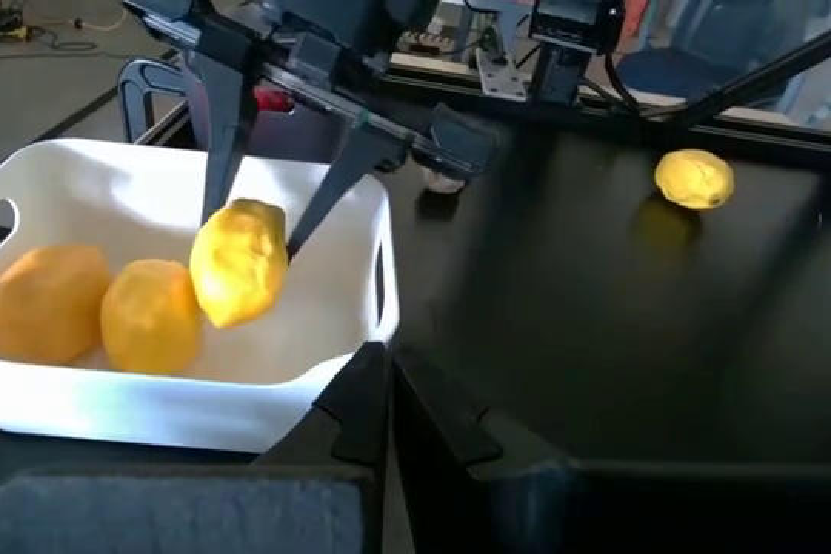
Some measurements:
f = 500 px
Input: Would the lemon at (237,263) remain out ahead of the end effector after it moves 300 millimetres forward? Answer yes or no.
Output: no
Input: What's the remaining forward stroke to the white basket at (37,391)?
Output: 7.4 centimetres
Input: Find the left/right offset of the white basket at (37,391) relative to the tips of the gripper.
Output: 13.4 centimetres left
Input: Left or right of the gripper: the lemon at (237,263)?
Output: left
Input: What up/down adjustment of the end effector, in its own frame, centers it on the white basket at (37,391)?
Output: 5.4 centimetres down
